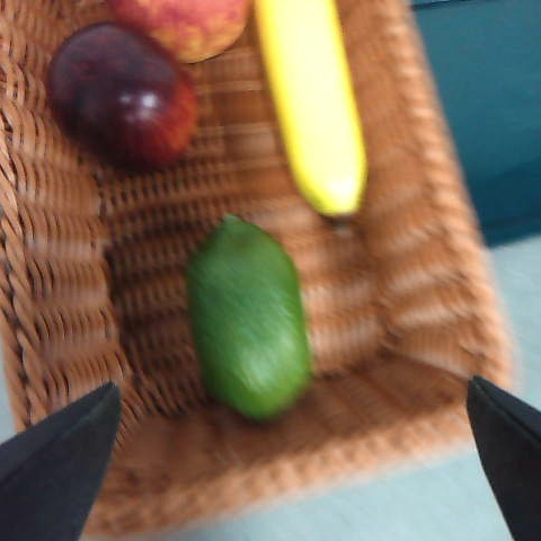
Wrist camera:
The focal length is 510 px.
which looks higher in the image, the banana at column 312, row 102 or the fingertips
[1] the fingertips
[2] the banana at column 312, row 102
2
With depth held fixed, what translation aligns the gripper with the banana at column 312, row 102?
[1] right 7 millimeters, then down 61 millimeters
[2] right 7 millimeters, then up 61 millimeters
2
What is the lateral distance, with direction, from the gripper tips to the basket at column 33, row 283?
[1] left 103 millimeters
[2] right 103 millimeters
1
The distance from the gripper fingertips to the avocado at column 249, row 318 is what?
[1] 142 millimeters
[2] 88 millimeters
2
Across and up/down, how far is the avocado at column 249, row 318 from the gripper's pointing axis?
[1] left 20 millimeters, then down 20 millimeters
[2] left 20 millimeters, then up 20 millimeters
1
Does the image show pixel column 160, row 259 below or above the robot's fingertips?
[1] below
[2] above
2
